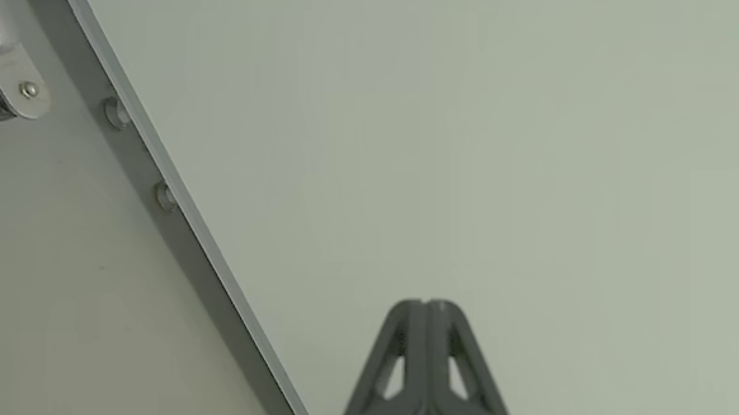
Pixel 457,50 further away than pixel 646,364?

no

From where the camera stands, is pixel 716,149 or pixel 84,65 closer?

pixel 716,149

Say the depth of pixel 268,41.

624 mm

Measure the straight-line distance from pixel 43,391 to pixel 716,149.

680 mm

Tell me the distance from the camera to pixel 43,391.

586 mm

